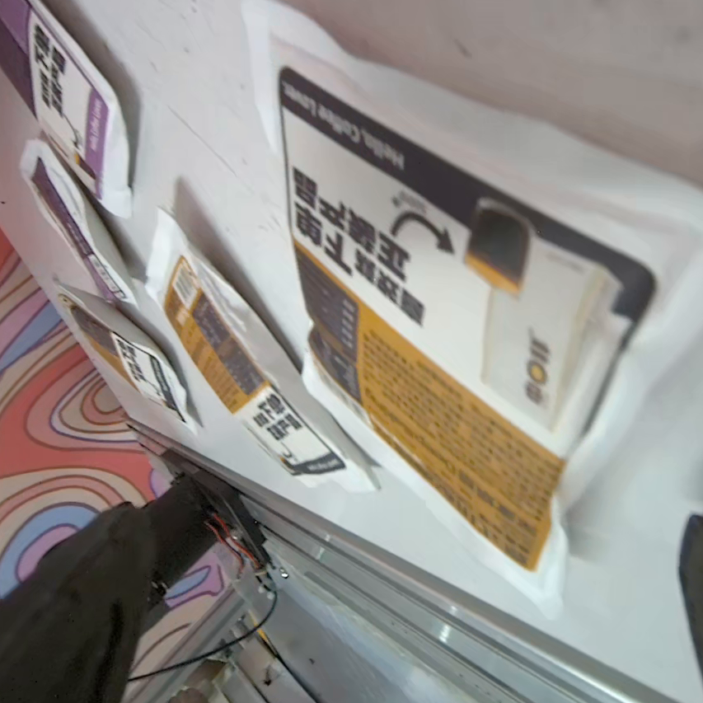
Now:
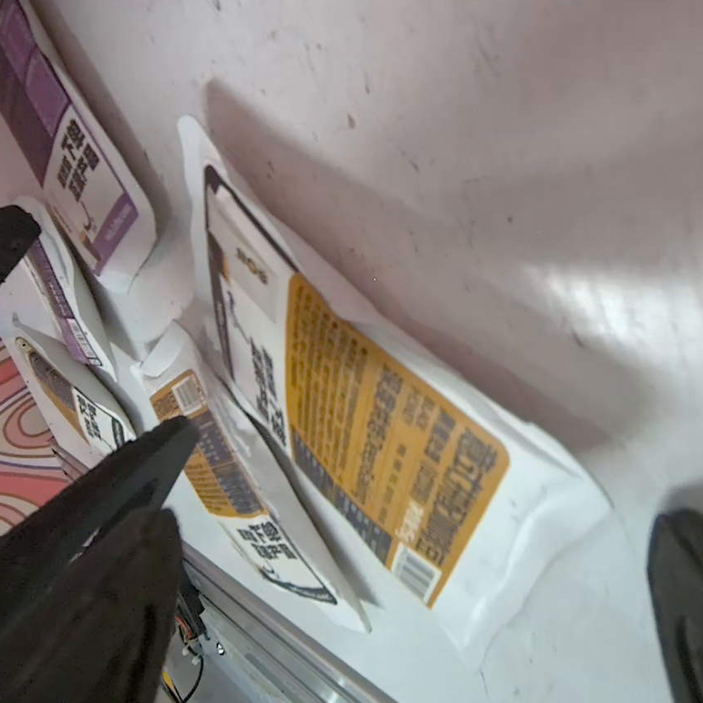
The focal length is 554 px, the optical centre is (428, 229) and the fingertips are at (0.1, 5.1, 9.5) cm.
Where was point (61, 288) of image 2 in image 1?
[77, 225]
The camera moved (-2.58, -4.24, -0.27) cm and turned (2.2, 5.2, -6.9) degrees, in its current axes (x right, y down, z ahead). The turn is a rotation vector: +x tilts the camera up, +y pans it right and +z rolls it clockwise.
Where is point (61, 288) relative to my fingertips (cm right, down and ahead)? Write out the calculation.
Match in image 1: (77, 225)
Lens distortion: small
With the camera's turn undone = (77, 225) rotated by (-2.2, -5.2, 6.9) degrees = (5, 199)
Parallax in y = 199 - 288 = -89 px
Pixels from centre = 199 - 229 = -30 px
Depth = (focal length * move down - pixels from centre * move ahead) / parallax = (554 * (-4.24) - (-30) * (-0.27)) / (-89) = (-2348.96 - 8.1) / (-89) = -2357.06 / (-89) = 26.5 cm
Right of the camera = (x - centre x) * depth / focal length = (61 - 428) * 26.5 / 554 = -17.6 cm
Down from the camera = (y - centre y) * depth / focal length = (288 - 229) * 26.5 / 554 = 2.8 cm
From the fingertips = (right, down, depth) - fingertips = (-17.6, 2.8, 26.5) - (0.1, 5.1, 9.5) = (-17.7, -2.3, 17.0) cm
Between the fingers? no
